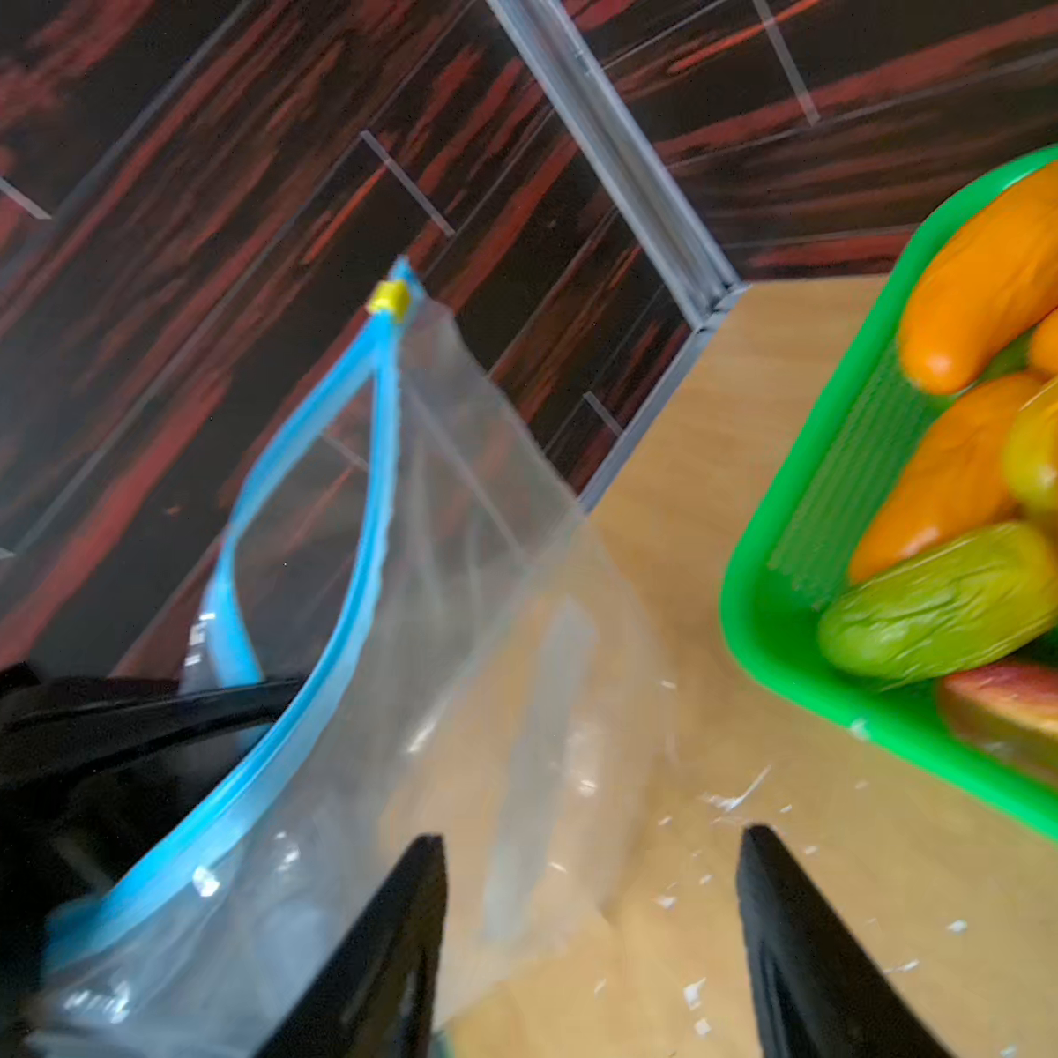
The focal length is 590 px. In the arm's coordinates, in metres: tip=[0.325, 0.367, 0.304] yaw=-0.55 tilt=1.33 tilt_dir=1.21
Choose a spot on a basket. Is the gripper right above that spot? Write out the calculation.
Basket: pixel (749, 631)
Going straight down, the gripper lands: below the image
Gap right in the image ≈ -0.030 m
Gap up in the image ≈ 0.175 m
Image right, in the arm's axes = (cos(yaw), sin(yaw)) = (cos(-0.55), sin(-0.55)) = (0.853, -0.523)
Image up, in the arm's axes = (-sin(yaw), cos(yaw)) = (0.523, 0.853)
Move = gap right × image right + gap up × image up = -0.030 × (0.853, -0.523) + 0.175 × (0.523, 0.853) = (0.066, 0.165) m
New position = tip + move = (0.325, 0.367) + (0.066, 0.165) = (0.391, 0.532) m
Distance to move = √(0.066² + 0.165²) = 0.178 m
Lined up (within 0.02 m)? 0.178 ≥ 0.02, so no
